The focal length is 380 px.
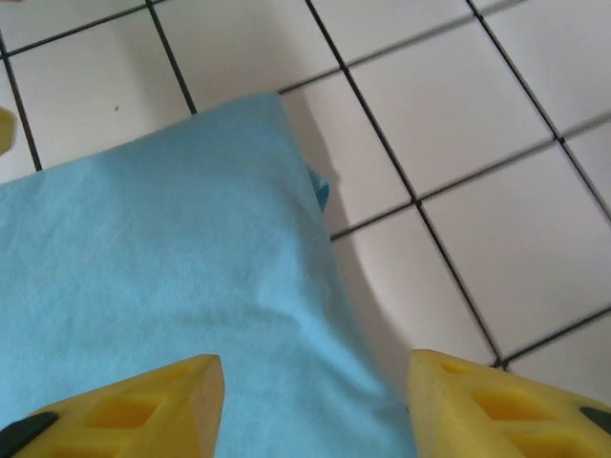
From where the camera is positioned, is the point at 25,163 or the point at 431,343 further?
the point at 25,163

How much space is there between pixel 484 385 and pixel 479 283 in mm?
155

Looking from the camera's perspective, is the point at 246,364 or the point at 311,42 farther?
the point at 311,42

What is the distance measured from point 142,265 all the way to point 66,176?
0.229 feet

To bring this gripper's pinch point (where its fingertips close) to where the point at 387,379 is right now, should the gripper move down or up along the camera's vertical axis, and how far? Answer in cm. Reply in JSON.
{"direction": "down", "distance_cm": 4.3}

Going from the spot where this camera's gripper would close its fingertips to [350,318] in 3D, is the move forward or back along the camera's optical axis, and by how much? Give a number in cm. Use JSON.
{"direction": "forward", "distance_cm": 10.2}

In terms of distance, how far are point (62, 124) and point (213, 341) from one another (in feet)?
0.557

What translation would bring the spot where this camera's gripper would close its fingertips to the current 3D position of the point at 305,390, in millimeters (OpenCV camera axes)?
(-2, 42, 88)

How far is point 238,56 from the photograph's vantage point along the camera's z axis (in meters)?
0.246

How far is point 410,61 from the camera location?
0.244 meters

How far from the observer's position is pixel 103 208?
0.203 metres

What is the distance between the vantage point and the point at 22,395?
18.0 cm

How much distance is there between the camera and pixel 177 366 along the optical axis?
0.081 m

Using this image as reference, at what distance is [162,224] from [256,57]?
0.127m

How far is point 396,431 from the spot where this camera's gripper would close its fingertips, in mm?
109

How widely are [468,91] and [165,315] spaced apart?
224mm

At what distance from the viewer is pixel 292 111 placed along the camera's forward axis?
9.31 inches

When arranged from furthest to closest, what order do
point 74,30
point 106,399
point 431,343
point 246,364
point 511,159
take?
point 74,30 > point 511,159 > point 431,343 > point 246,364 > point 106,399

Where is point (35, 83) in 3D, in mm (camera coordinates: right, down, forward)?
(-175, -97, 242)

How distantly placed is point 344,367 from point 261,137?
12.9 cm

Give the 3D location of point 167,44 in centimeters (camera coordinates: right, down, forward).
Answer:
(-9.1, -12.5, 24.8)

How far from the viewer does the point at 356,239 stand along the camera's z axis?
0.218m

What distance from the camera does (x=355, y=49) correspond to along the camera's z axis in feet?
0.808

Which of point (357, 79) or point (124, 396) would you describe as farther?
point (357, 79)

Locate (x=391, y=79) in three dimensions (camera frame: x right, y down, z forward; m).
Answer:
(0.056, -0.098, 0.241)

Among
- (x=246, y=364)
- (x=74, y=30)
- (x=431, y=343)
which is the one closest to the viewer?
(x=246, y=364)

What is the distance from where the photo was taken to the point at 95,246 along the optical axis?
199mm
